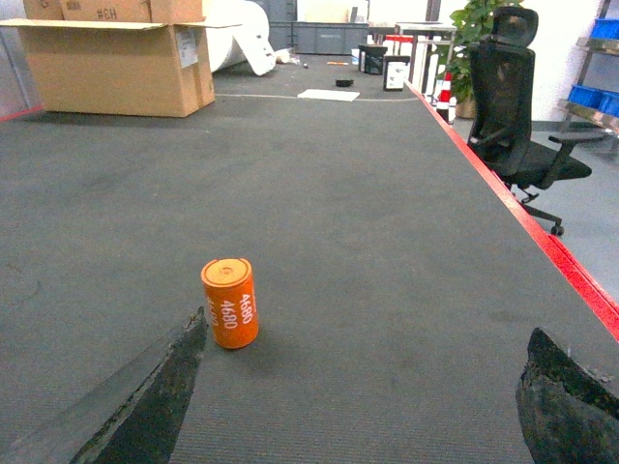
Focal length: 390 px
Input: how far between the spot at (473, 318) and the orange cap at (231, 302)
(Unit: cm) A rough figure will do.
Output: approx 26 cm
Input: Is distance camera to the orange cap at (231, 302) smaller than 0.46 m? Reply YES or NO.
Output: YES.
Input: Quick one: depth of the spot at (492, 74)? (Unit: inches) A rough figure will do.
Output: Looks like 73 in.
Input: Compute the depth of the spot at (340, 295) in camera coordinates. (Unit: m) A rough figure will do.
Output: Maybe 0.46 m.
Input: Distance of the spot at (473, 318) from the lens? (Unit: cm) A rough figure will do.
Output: Close to 43 cm.
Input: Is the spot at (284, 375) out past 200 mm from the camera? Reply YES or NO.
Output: YES.
